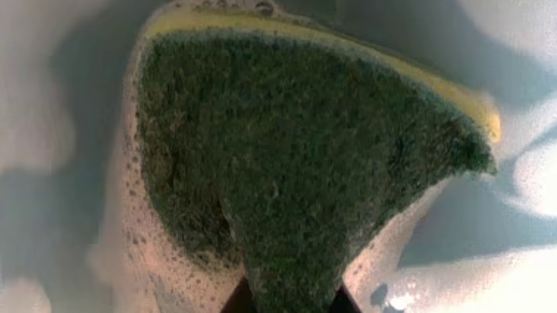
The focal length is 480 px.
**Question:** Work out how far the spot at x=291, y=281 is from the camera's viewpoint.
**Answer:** Roughly 7.7 centimetres.

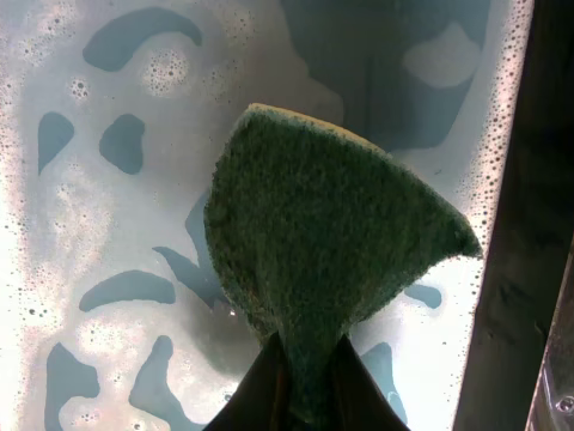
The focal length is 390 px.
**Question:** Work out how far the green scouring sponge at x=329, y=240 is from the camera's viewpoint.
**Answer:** Roughly 8.0 centimetres.

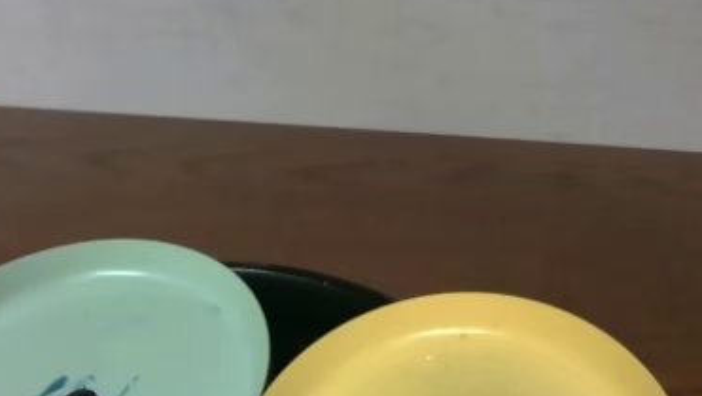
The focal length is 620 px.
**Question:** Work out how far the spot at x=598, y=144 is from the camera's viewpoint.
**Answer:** Roughly 57.8 centimetres.

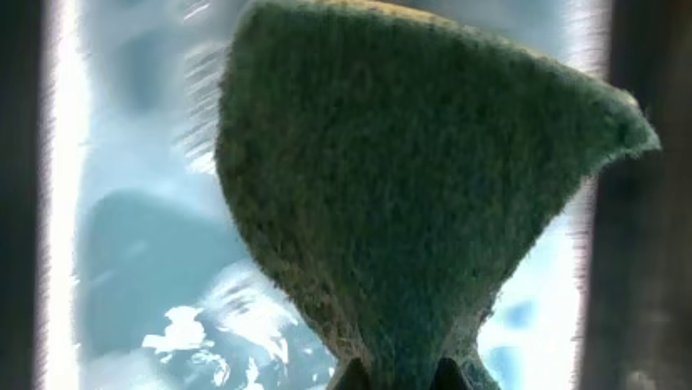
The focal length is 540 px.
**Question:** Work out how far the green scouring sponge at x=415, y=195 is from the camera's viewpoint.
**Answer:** Roughly 7.9 centimetres.

